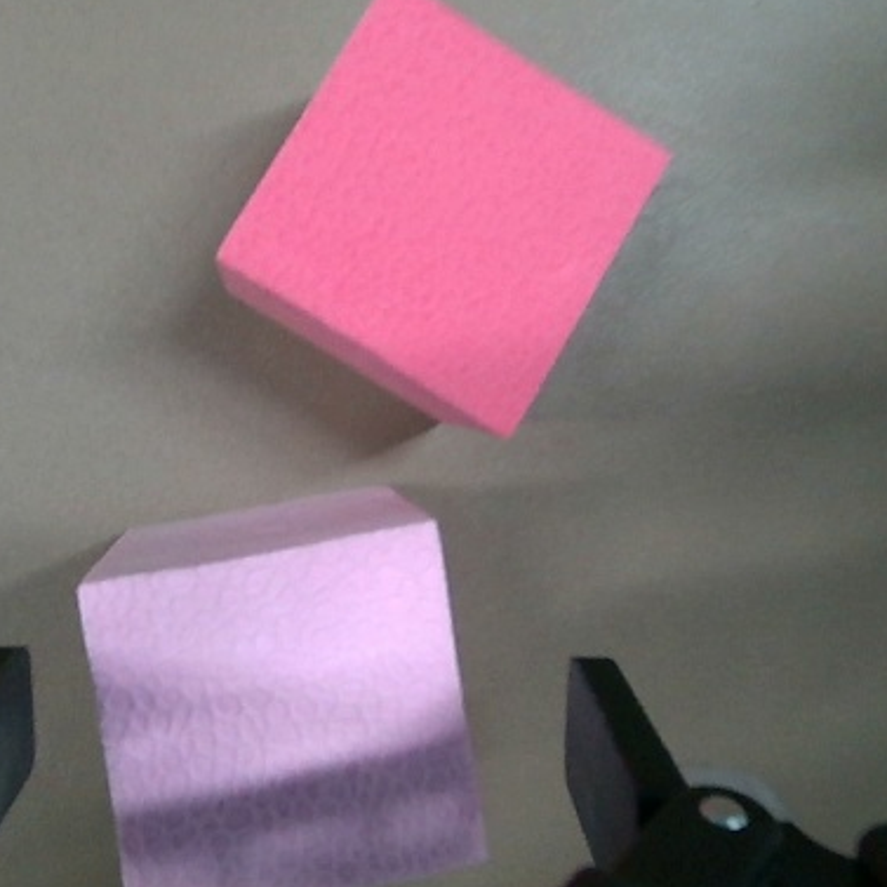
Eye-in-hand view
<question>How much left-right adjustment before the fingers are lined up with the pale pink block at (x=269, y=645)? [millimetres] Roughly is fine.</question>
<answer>left: 4 mm</answer>
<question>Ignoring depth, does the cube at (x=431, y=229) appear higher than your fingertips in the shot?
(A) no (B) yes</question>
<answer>(B)</answer>
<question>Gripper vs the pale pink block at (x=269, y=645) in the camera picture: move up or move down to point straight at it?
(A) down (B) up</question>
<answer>(B)</answer>
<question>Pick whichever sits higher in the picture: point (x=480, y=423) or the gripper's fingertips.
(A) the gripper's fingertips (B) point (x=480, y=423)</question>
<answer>(B)</answer>
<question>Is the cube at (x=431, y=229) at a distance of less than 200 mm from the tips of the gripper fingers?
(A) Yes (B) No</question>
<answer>(A)</answer>
